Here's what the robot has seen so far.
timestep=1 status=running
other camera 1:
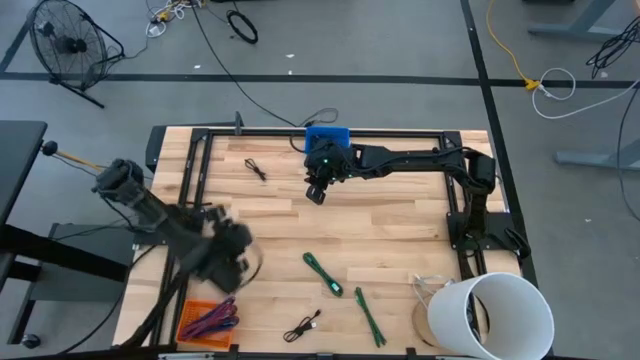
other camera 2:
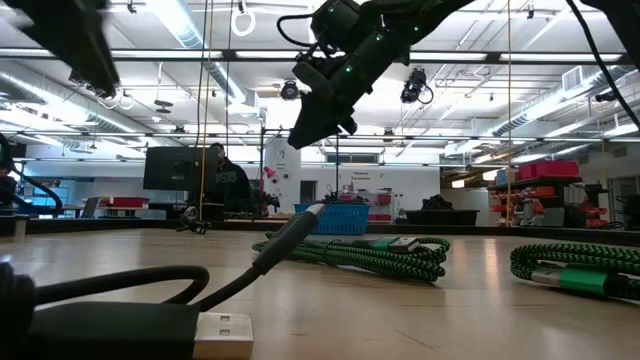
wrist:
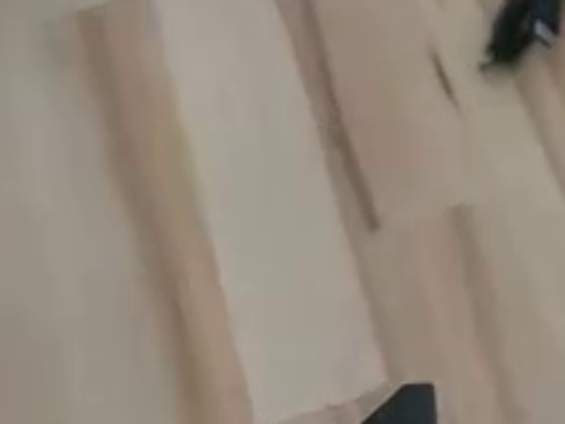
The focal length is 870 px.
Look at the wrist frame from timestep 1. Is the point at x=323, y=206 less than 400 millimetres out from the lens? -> yep
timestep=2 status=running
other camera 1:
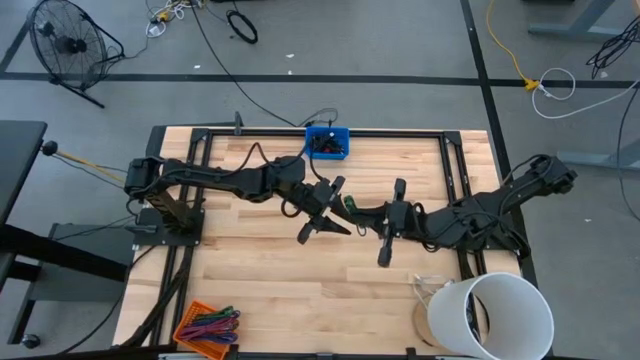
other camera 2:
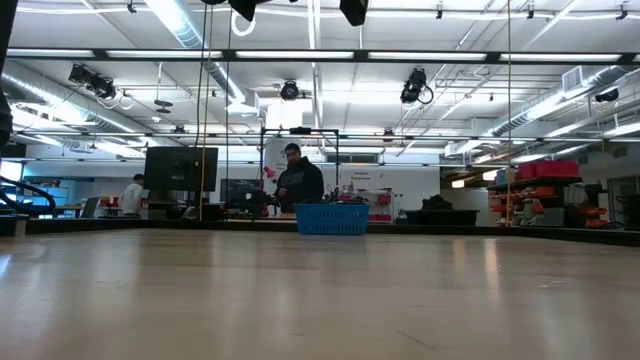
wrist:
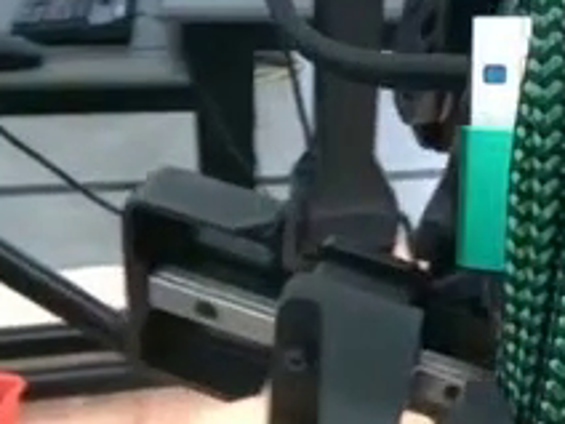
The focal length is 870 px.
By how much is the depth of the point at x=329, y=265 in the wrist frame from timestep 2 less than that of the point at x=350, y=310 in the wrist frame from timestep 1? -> 77 millimetres
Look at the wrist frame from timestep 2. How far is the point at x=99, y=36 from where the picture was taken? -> roughly 1199 millimetres
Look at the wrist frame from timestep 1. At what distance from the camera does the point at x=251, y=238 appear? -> roughly 286 millimetres
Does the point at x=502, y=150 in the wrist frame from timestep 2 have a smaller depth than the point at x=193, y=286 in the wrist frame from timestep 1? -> yep
